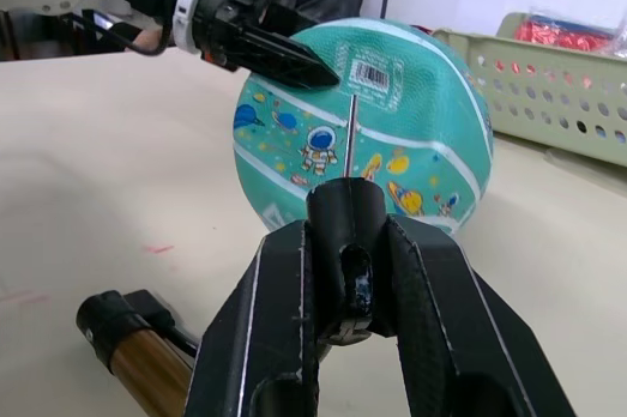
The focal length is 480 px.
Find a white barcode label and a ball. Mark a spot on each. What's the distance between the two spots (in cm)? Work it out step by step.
White barcode label: at (366, 74), depth ≈ 28.9 cm
Ball: at (422, 126), depth ≈ 26.2 cm
Gap across the image ≈ 4.5 cm
Depth gap = 28.9 - 26.2 = 2.7 cm
Straight-line distance = √(gap across the image² + depth gap²) = √(4.5² + 2.7²) = 5.2 cm
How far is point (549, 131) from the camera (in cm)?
51.8
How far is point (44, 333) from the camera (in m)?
0.27
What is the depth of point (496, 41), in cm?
52.1
